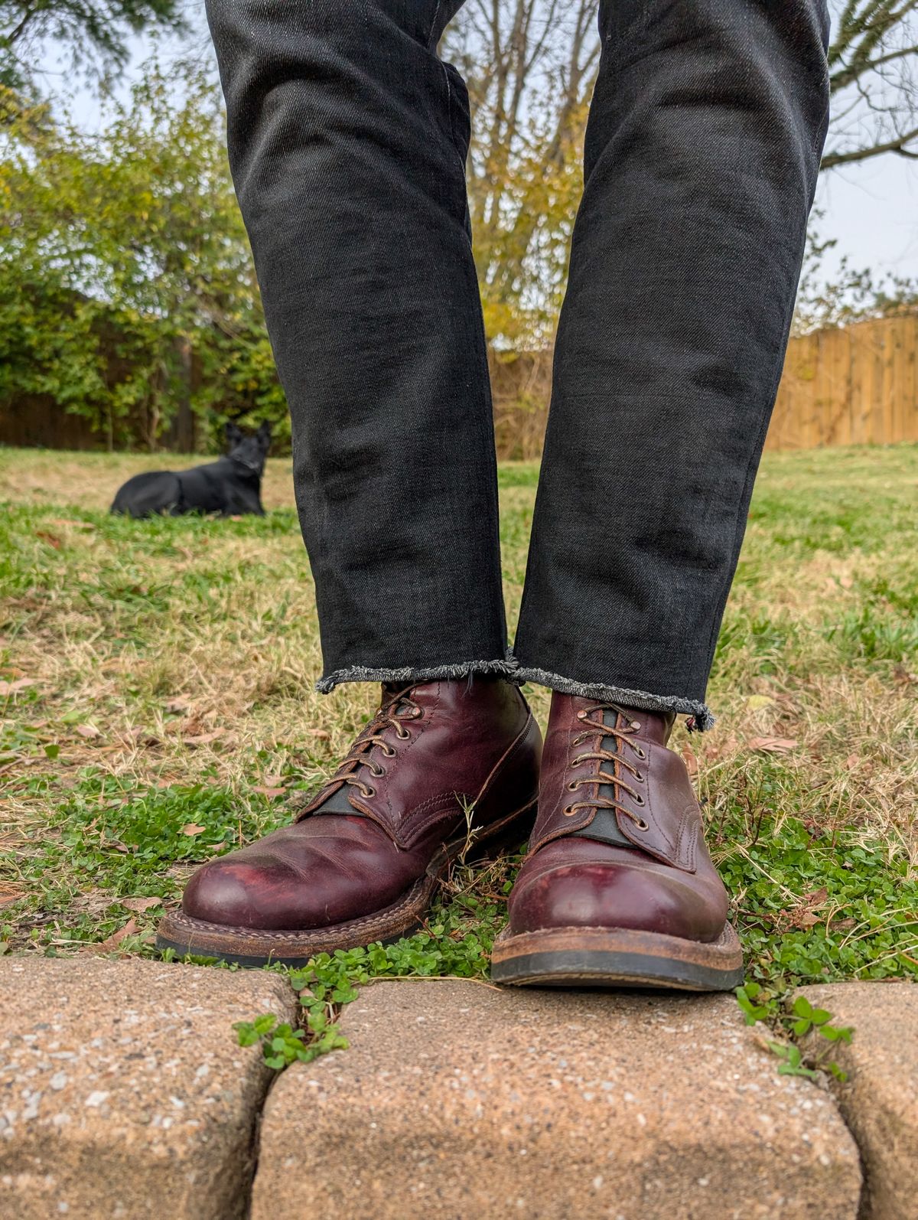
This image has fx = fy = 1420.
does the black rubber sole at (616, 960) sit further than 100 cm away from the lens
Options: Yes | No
No
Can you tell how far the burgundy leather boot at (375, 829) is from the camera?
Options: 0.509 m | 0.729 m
0.729 m
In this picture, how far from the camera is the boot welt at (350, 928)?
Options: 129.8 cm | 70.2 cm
70.2 cm
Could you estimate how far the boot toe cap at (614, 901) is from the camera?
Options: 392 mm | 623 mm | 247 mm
623 mm
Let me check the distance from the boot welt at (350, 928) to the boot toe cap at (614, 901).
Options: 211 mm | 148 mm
148 mm
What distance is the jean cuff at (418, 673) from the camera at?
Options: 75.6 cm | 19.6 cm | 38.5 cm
75.6 cm
